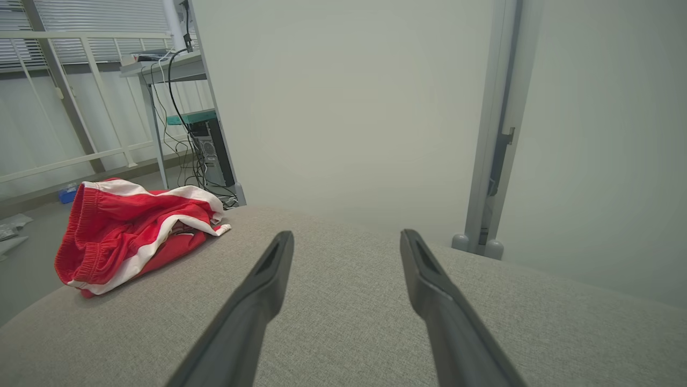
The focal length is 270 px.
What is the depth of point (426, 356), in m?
0.236
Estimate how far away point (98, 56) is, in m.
2.182
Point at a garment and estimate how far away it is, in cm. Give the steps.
Pixel: (137, 227)
Endpoints: (112, 179), (153, 269)
Size in pixels = √((153 - 112)² + (269 - 179)²) = 99 px
Actual size ≈ 14.8 cm
Distance from the camera = focal length × actual size / size in pixels = 270 × 14.8 / 99 = 40.4 cm
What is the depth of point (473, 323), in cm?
6.7
